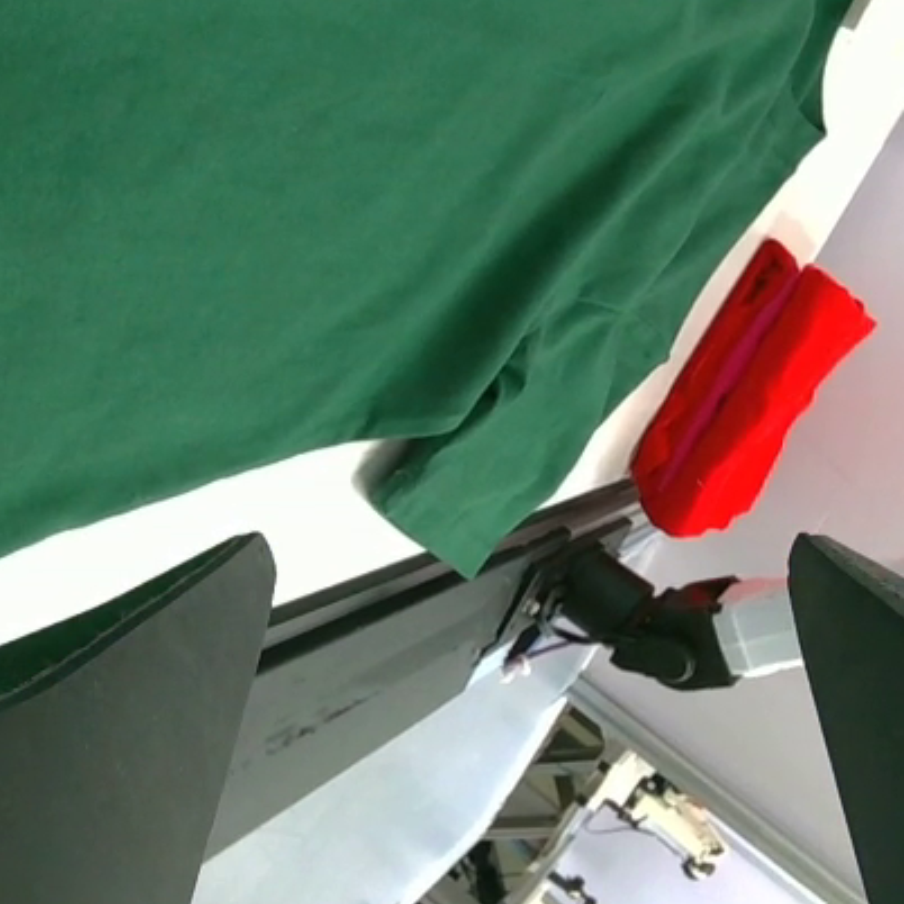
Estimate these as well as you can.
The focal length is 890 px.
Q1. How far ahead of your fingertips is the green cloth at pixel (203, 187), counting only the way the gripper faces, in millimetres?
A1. Close to 93 mm.

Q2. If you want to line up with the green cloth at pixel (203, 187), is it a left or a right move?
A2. I'm going with left.

